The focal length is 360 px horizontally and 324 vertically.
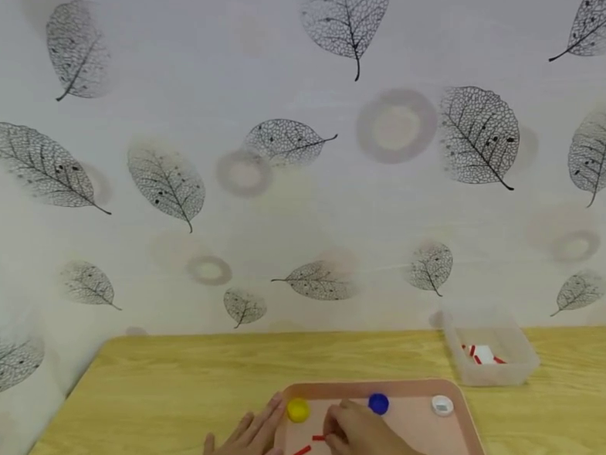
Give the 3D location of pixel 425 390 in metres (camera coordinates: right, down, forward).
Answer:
(0.189, 0.278, 0.551)

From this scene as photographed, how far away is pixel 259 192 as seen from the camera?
0.51m

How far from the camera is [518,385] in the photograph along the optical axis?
1.827ft

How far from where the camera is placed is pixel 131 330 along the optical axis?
0.70 meters

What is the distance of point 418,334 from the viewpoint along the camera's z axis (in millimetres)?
661

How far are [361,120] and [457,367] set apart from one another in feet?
1.53

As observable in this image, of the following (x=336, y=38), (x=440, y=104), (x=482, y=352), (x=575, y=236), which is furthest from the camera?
(x=482, y=352)

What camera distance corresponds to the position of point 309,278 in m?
0.61

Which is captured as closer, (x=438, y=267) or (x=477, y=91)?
(x=477, y=91)

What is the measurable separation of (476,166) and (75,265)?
0.65m

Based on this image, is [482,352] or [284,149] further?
[482,352]

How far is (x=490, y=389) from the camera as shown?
557 mm

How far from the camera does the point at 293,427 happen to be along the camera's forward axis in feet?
1.76

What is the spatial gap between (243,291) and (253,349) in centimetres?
13.2

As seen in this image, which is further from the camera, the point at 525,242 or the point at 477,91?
the point at 525,242

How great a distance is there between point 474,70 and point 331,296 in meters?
0.42

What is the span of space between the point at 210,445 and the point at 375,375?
0.27 metres

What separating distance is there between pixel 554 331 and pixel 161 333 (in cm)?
72.9

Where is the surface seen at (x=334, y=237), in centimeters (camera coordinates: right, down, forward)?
(4.8, 1.7, 55.9)

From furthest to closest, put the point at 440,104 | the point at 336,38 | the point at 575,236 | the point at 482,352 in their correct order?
the point at 482,352, the point at 575,236, the point at 440,104, the point at 336,38

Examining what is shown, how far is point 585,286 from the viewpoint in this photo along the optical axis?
0.59 metres

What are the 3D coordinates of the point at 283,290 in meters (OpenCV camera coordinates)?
(-0.034, 0.120, 0.627)

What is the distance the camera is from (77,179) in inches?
20.89
